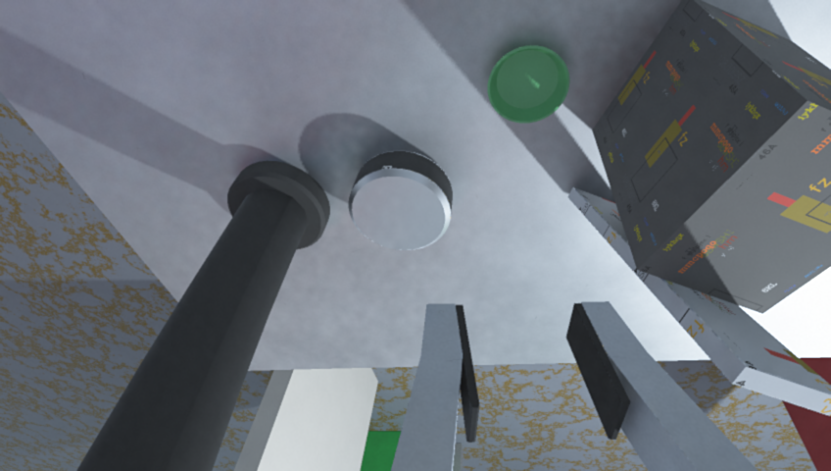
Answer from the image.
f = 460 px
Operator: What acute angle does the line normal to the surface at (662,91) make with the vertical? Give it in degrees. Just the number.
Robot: 90
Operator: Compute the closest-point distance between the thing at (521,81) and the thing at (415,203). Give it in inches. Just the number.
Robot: 2.7
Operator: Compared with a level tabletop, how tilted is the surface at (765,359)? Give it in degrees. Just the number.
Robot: 71
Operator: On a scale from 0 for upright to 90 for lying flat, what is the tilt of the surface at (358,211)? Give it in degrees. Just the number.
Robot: 89
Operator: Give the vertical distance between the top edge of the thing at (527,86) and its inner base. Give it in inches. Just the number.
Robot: 0.4
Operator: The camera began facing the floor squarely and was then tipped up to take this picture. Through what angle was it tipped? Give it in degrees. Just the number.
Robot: 42
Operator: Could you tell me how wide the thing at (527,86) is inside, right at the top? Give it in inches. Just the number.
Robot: 2.0
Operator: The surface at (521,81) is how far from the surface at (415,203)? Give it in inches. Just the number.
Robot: 4.7
